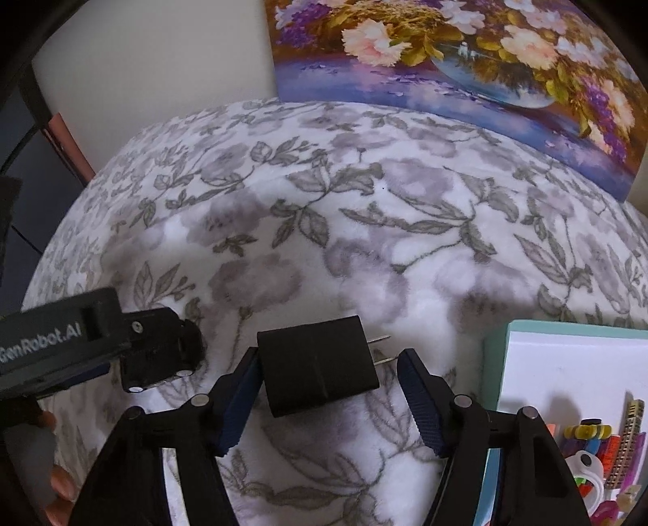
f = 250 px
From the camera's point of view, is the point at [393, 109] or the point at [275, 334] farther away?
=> The point at [393, 109].
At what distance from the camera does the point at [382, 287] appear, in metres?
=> Around 0.148 metres.
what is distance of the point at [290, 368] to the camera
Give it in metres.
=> Around 0.105 metres.
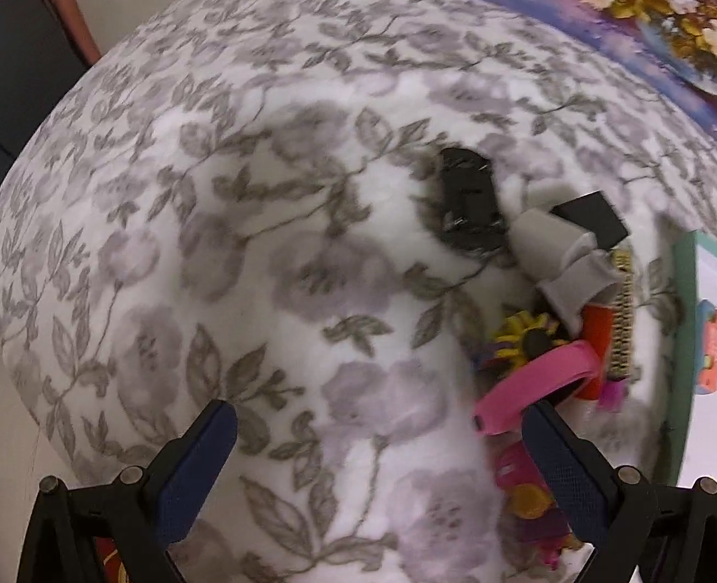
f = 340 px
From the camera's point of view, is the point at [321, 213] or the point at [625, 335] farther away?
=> The point at [321, 213].
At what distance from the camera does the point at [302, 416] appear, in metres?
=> Around 0.169 metres.
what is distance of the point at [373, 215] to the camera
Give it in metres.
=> Around 0.203 metres.
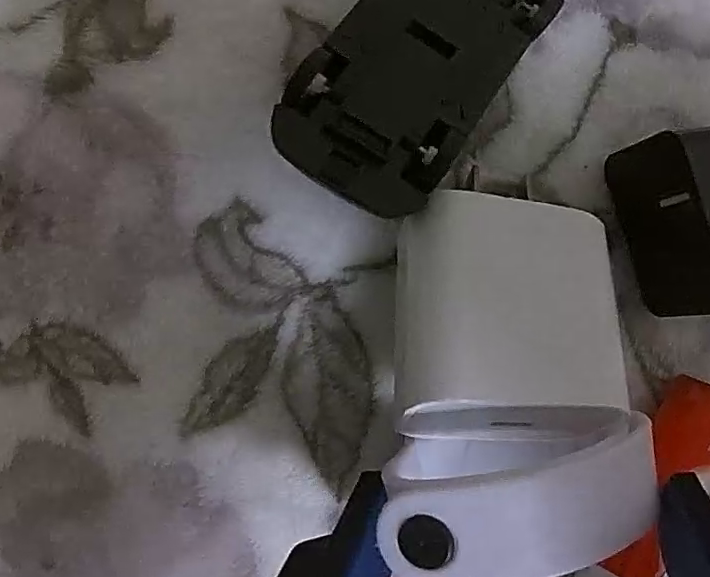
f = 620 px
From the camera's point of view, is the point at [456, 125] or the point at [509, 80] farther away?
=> The point at [509, 80].
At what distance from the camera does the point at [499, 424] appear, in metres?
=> Around 0.097 metres.
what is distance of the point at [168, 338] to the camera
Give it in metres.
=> Around 0.125 metres.
